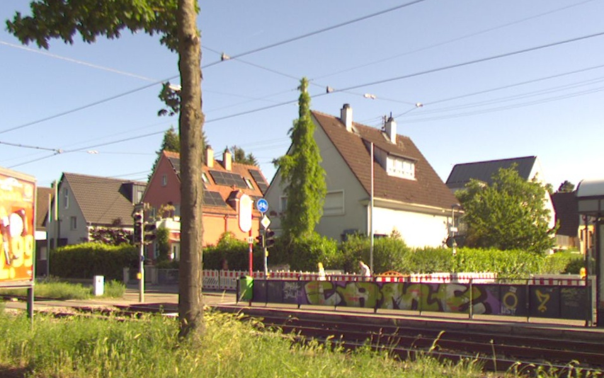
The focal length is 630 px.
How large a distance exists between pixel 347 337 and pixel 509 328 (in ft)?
11.7

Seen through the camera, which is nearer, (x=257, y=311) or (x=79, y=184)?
(x=257, y=311)

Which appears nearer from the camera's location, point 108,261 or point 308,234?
point 308,234

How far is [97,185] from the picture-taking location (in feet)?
213

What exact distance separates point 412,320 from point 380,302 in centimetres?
113

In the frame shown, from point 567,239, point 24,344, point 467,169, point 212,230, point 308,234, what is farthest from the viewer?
point 567,239

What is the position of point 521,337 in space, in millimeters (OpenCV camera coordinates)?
(4326, 2841, 12043)

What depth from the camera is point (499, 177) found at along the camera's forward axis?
5062 cm

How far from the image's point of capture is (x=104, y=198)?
211 ft

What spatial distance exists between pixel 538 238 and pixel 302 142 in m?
18.6

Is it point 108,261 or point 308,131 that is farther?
point 108,261

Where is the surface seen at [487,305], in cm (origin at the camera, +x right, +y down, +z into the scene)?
(439, 266, 1457)

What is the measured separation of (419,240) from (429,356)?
3107 cm

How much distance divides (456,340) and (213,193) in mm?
41690

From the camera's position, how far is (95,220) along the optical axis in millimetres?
60810

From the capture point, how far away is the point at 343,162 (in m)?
39.1

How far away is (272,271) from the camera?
3297 centimetres

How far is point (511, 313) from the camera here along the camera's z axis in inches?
559

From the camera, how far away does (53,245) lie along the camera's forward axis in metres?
52.7

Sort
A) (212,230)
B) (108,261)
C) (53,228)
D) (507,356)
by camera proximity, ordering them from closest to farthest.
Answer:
(507,356) → (108,261) → (212,230) → (53,228)

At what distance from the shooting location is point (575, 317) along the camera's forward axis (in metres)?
13.2

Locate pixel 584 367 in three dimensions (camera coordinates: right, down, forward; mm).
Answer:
(4272, 2611, 9179)

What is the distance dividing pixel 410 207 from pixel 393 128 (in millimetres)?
8634
